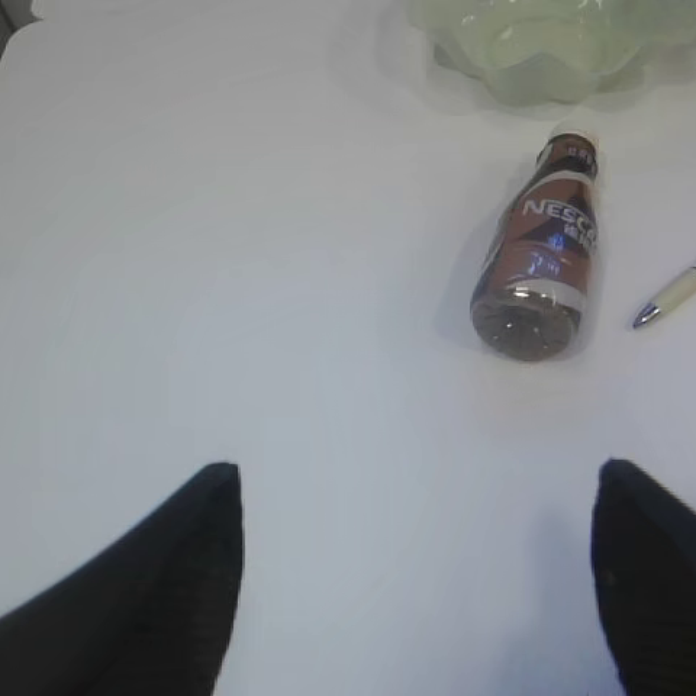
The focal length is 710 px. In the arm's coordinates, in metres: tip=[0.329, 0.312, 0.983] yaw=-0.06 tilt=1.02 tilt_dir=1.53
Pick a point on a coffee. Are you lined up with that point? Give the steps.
Coffee: at (538, 247)
Where the gripper would land if it went straight down: below the image
Error right in the image ~ 0.060 m
Error up in the image ~ 0.208 m
Image right, in the arm's axes = (cos(yaw), sin(yaw)) = (cos(-0.06), sin(-0.06)) = (0.998, -0.060)
Image up, in the arm's axes = (-sin(yaw), cos(yaw)) = (0.060, 0.998)
Move = error right * image right + error up * image up = 0.060 * (0.998, -0.060) + 0.208 * (0.060, 0.998) = (0.072, 0.204) m
Target = tip + move = (0.329, 0.312) + (0.072, 0.204) = (0.401, 0.516) m
Distance to move = sqrt(0.072**2 + 0.204**2) = 0.216 m
Lined up (within 0.02 m)? 0.216 >= 0.02, so no
